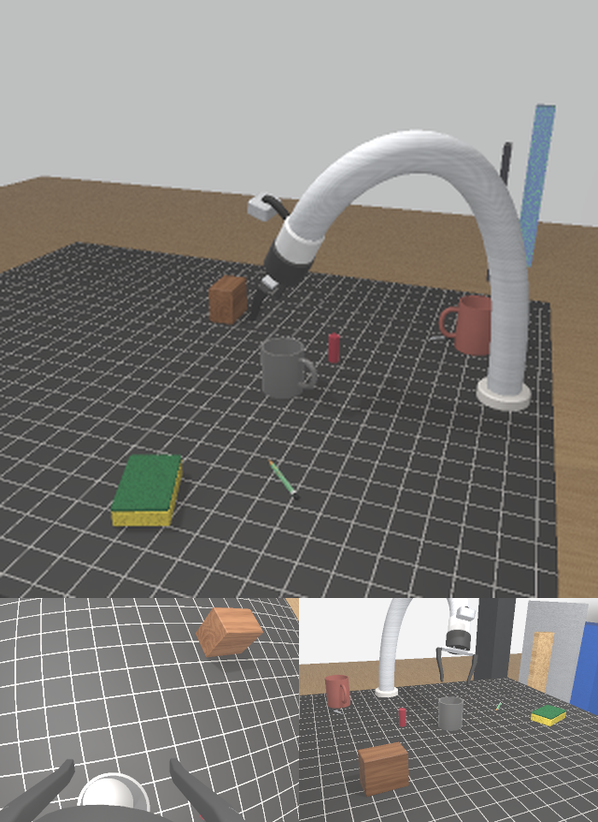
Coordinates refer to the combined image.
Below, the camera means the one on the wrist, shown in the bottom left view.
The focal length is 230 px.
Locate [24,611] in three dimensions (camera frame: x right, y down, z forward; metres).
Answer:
(-0.227, -0.182, 0.354)

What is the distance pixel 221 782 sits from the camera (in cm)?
34.1

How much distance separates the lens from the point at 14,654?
32.5 cm

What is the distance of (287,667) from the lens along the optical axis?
1.542 feet

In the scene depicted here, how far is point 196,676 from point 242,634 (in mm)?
108

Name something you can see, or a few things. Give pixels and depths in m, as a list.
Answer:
- block (228, 631): 0.339 m

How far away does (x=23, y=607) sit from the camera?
35.6 cm

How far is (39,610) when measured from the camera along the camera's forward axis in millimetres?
361

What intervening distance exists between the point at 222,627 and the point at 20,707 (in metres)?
0.33

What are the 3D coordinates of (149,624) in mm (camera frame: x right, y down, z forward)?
(1, -155, 405)

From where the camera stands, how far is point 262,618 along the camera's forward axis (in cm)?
50.5

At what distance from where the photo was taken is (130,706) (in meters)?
0.34

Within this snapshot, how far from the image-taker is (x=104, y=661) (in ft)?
1.18
